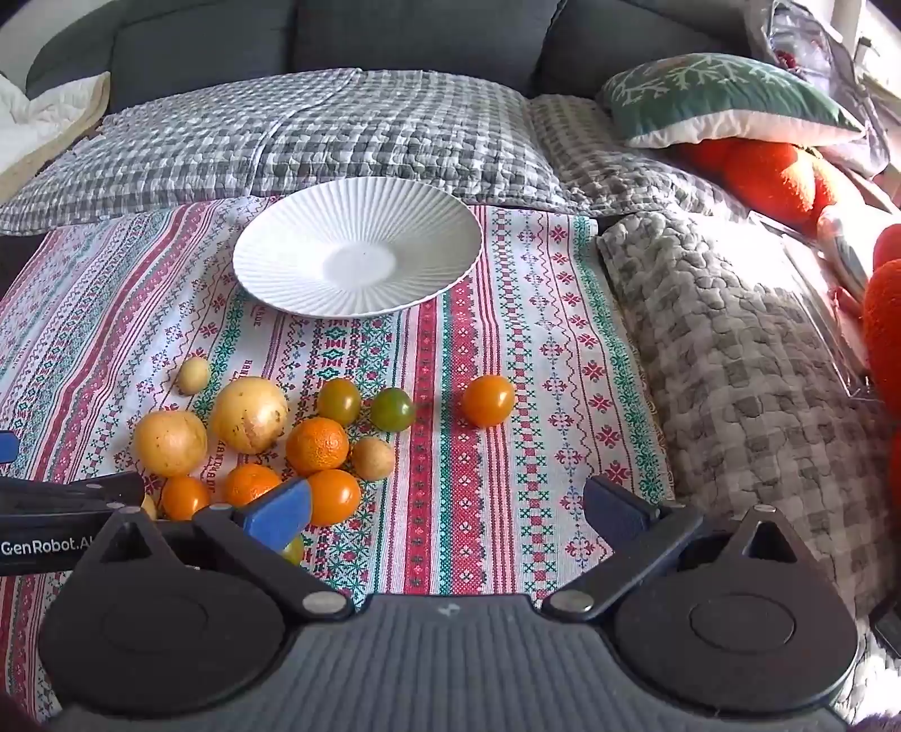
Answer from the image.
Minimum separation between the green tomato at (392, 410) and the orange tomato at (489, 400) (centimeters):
3.2
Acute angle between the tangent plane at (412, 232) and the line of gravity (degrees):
65
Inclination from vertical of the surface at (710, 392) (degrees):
35
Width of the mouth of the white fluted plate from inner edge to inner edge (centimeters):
19.6
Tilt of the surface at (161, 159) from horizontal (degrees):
19
